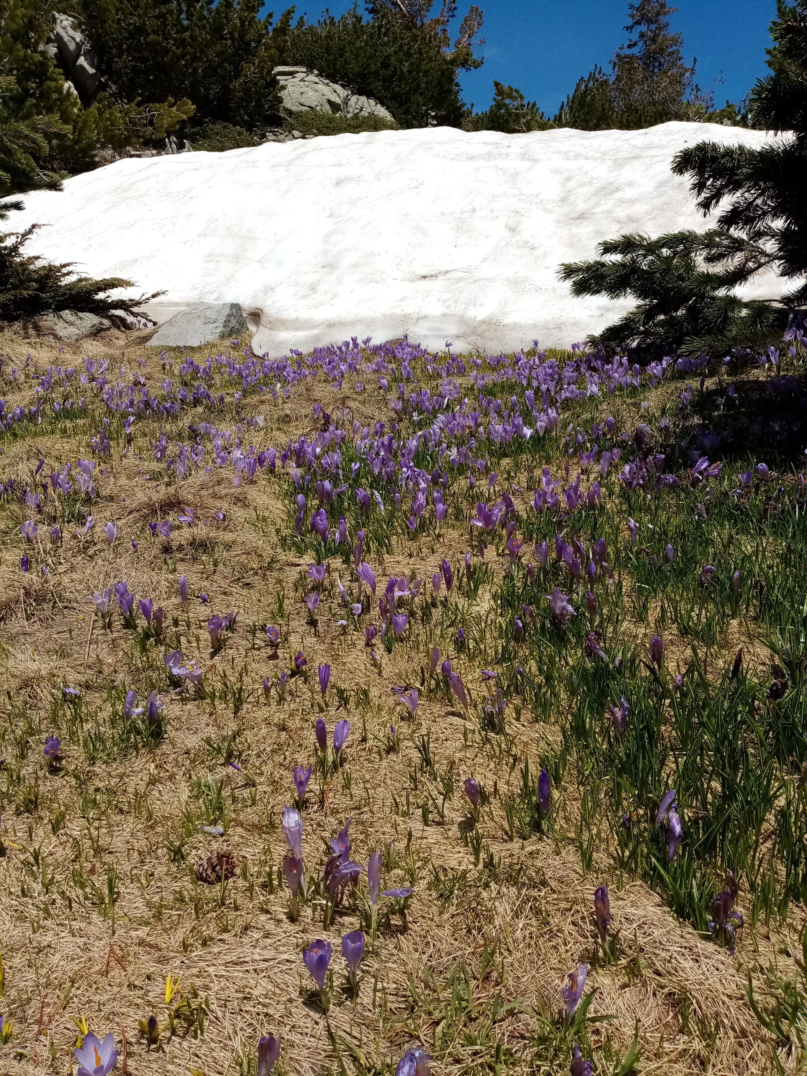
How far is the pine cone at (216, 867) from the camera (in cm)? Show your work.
Endpoints: (196, 867), (236, 867)
True span ≈ 12.2 cm
Apparent span = 236 - 196 = 40 px
Focal length ≈ 720 px
Distance = focal length × true span / apparent span = 720 × 12.2 / 40 = 219.6 cm
